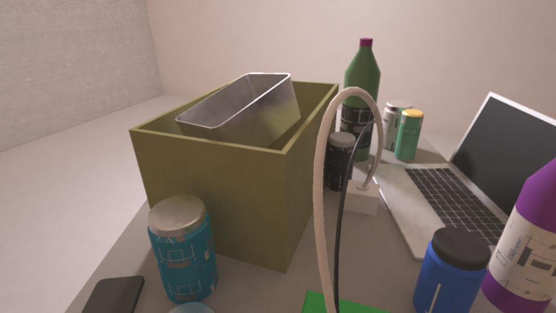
From this vantage point, how far off is the can seen at (408, 134)?
Around 30.2 inches.

Which one is less deep in the scene, the laptop seen at (470, 177) or the jar seen at (451, 272)?
The jar is in front.

Would you say the spot at (277, 157) sits under 36 inches away from the camera?
yes

What's the straight distance from the jar seen at (451, 272) over to the spot at (475, 206)?
My estimate is 13.0 inches.

Roughly how much farther back than the spot at (213, 130) is the spot at (425, 52)?
83.1 inches, approximately.

When you look at this picture and think about how far things are from the camera, which would you say is nearer, the spot at (212, 254) or the spot at (475, 206)?
The spot at (212, 254).

Measure how far the laptop seen at (470, 177) and the spot at (524, 226) are from each other.
About 13.7 inches.

The spot at (246, 174) is how far from the camera?
That's 16.4 inches.

